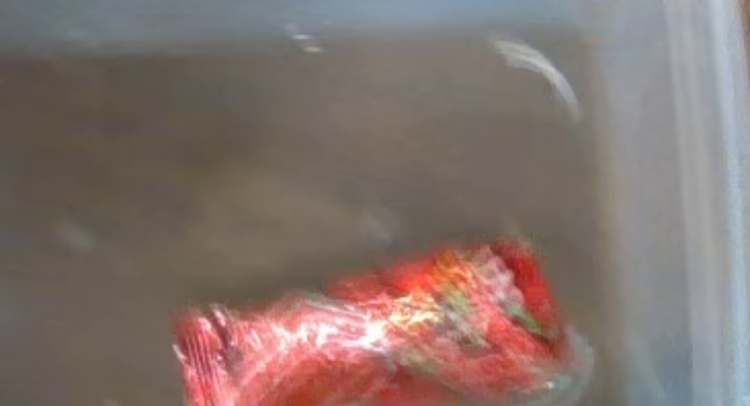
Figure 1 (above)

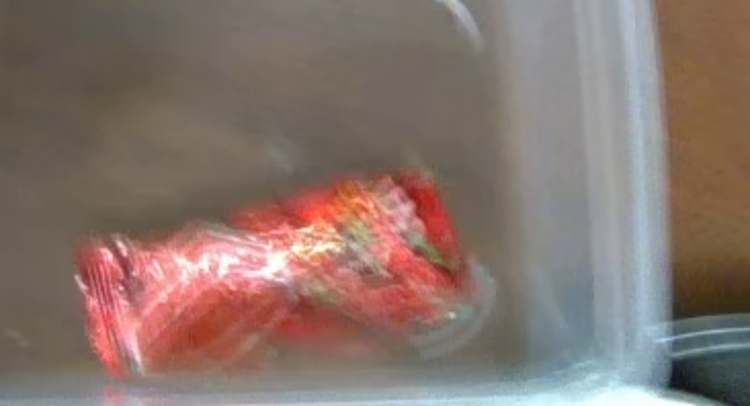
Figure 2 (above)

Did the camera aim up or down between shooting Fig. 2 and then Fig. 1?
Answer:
Up
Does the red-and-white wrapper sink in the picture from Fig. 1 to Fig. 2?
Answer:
No
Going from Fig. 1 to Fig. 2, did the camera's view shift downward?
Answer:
Yes
